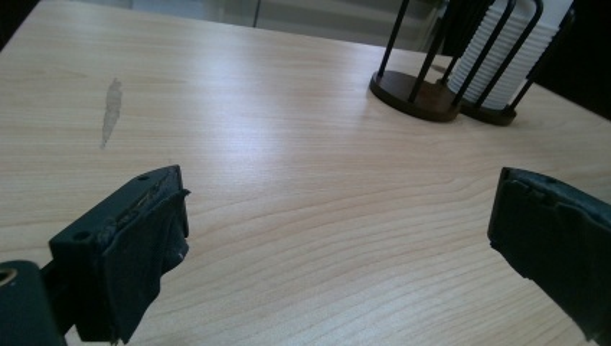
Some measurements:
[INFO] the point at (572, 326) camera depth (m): 0.16
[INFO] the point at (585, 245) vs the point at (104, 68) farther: point at (104, 68)
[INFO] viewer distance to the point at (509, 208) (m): 0.08
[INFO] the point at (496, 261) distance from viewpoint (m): 0.18
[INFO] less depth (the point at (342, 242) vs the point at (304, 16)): point at (342, 242)
